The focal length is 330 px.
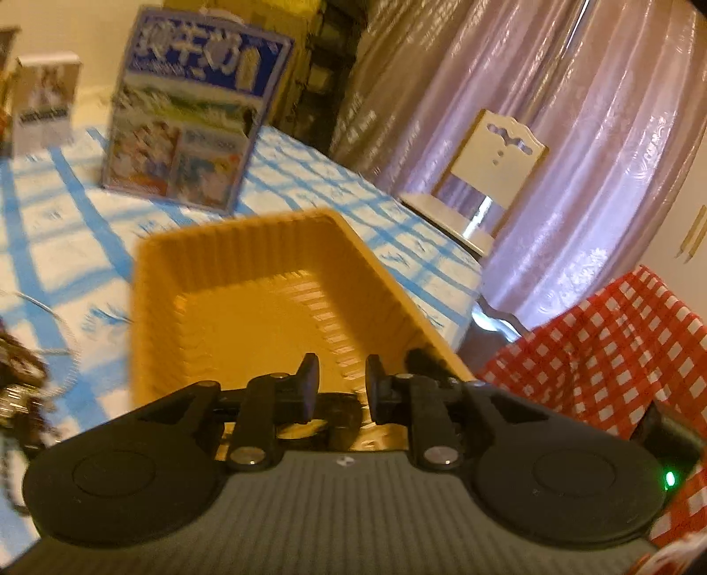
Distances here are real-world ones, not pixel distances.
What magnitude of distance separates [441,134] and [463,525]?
1.740 metres

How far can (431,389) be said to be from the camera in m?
0.089

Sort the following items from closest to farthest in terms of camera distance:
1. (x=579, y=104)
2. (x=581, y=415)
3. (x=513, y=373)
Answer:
(x=581, y=415) → (x=513, y=373) → (x=579, y=104)

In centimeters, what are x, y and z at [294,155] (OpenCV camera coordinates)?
(-13.9, -35.2, 87.5)

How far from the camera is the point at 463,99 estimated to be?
140.2 centimetres

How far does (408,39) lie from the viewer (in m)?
1.417

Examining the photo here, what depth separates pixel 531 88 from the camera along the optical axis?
119.9 centimetres

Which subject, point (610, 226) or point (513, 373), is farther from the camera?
point (610, 226)

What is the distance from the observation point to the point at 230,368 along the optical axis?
27.0 cm

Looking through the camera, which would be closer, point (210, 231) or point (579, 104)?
point (210, 231)

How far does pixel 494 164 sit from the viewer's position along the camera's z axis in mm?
1349

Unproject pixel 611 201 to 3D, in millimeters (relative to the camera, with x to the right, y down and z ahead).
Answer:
(1288, -378, 1161)

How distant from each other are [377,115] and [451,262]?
4.322 ft

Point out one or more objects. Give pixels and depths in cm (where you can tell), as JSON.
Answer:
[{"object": "thin silver hoop", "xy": [74, 356]}, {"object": "ribbed yellow tray", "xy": [248, 319], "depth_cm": 31.8}, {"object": "blue-checked tablecloth", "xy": [53, 230]}]

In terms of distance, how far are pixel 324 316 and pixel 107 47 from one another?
1233mm

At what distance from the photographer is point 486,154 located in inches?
53.38

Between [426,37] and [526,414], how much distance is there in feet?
6.233

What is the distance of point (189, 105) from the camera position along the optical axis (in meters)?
0.364
